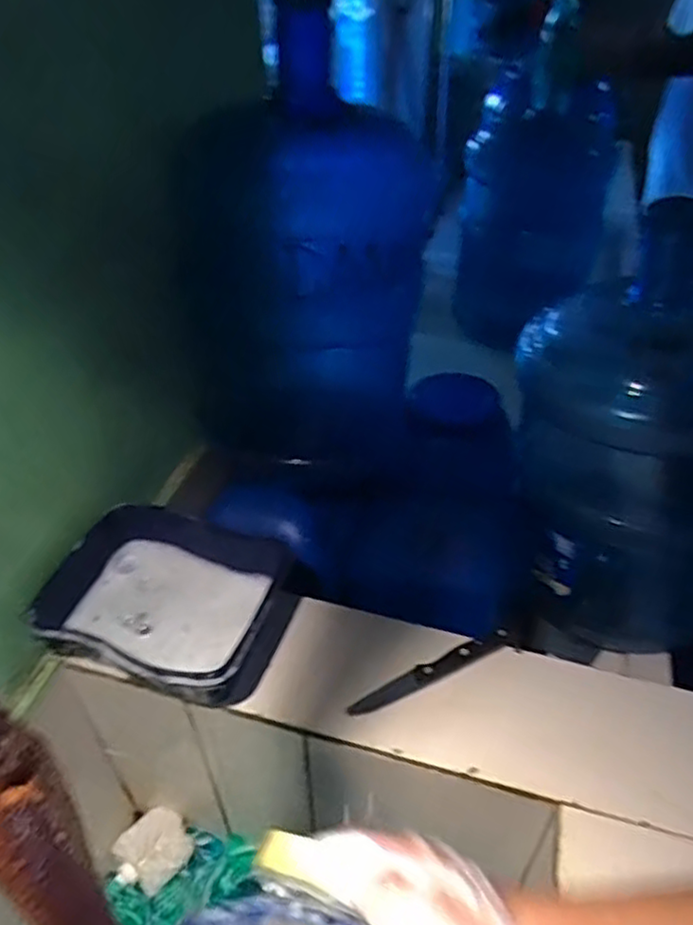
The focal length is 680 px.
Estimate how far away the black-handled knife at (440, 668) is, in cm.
62.6
